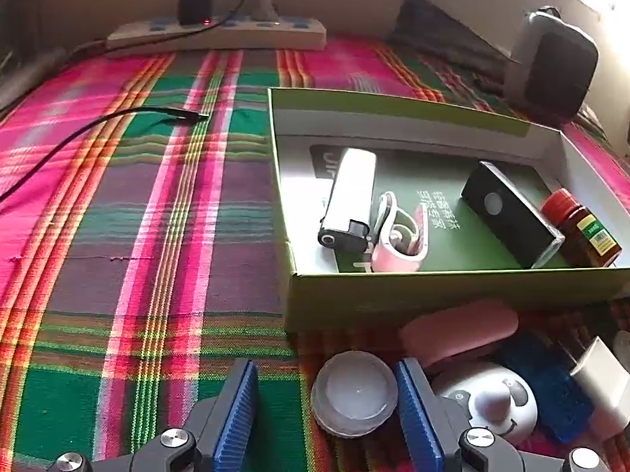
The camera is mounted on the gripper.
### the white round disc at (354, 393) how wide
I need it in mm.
30 millimeters

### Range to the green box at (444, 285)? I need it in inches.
5.0 inches

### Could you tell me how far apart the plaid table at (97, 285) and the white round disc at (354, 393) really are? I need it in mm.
117 millimeters

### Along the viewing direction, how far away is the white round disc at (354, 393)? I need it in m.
0.114 meters

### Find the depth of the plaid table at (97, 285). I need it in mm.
139 millimeters

